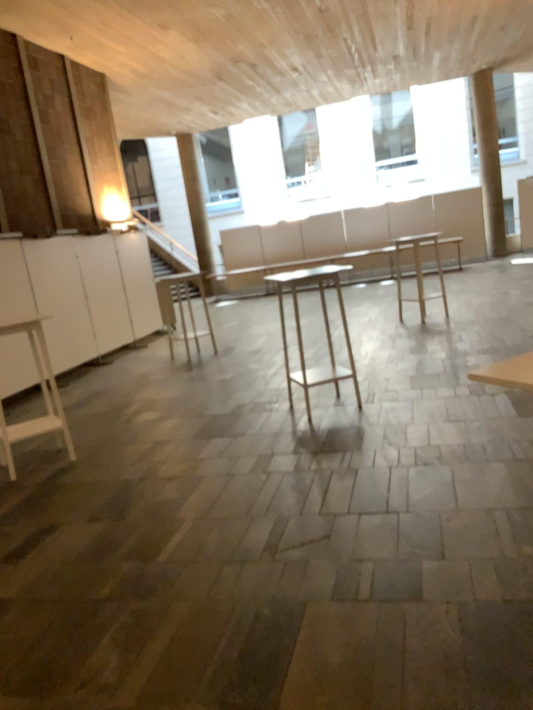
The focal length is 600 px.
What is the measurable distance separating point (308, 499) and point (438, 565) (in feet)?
3.35

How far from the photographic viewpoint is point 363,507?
330 cm

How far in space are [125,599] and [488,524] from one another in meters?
1.77

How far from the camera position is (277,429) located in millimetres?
4785

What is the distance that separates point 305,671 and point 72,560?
160cm

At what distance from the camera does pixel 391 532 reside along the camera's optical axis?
2.98 m

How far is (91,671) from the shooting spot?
2299mm

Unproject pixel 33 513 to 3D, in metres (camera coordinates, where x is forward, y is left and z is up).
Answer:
(3.89, 1.51, -1.08)

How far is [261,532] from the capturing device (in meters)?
3.18

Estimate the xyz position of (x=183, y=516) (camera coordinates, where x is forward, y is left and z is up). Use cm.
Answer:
(352, 48, -100)

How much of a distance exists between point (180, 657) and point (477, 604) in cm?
117

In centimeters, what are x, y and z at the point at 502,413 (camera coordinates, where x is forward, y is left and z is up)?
(439, -175, -49)

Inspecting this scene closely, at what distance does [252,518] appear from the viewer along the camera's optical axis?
3359 millimetres

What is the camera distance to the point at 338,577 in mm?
2656

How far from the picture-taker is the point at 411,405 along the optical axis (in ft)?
15.8

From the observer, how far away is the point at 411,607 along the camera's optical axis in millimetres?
2371
